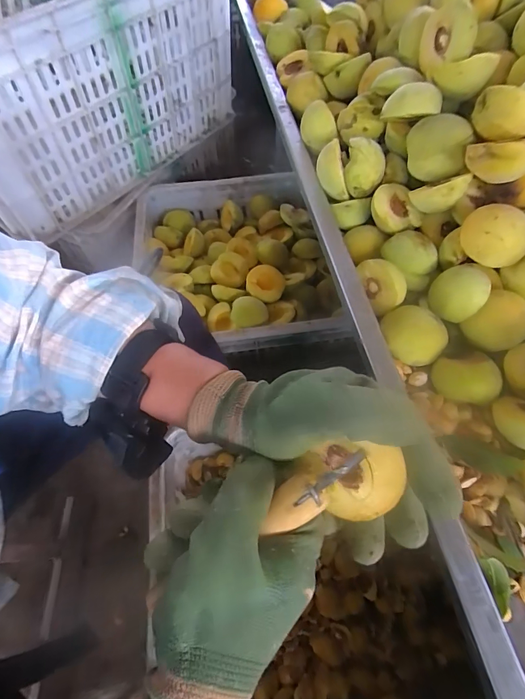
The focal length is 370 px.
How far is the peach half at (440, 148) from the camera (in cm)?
36.4
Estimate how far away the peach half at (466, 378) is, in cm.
32.4
